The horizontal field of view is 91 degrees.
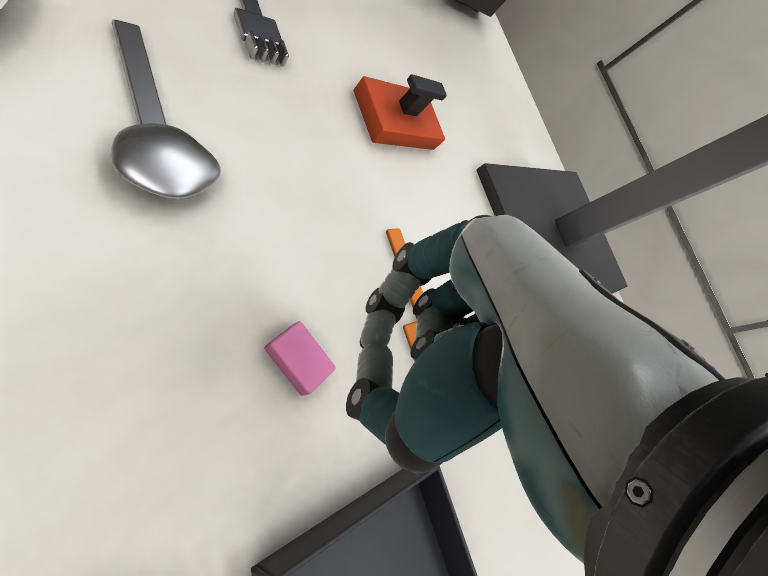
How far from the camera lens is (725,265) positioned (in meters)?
1.629

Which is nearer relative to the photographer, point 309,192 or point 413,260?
point 413,260

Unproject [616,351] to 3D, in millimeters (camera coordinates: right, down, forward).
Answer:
(44, 12, 72)

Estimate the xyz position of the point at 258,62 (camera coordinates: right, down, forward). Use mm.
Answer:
(-103, -185, 312)

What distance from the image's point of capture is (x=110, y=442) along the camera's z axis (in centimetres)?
18.1

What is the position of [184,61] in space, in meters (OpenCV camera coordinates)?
(-0.143, -0.162, 0.272)

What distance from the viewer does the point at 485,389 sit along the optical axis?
9.6 cm

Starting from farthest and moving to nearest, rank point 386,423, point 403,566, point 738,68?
point 738,68
point 403,566
point 386,423

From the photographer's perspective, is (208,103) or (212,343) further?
(208,103)

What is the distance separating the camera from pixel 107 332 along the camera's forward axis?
194mm

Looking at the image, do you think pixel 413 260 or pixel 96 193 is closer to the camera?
pixel 413 260

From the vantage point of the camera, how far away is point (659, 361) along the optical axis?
0.071 meters

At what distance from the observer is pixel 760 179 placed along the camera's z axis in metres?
1.510

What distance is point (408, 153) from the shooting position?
392 millimetres

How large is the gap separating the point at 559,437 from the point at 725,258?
2.118 meters

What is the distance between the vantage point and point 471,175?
0.450 metres

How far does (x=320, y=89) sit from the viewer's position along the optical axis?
0.345 meters

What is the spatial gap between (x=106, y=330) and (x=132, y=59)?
0.177m

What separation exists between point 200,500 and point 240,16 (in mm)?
348

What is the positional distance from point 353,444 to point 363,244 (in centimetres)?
15.4

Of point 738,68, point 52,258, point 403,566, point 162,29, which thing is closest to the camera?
point 52,258

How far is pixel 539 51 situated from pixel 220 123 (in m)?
2.340

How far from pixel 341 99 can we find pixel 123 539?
0.355 m
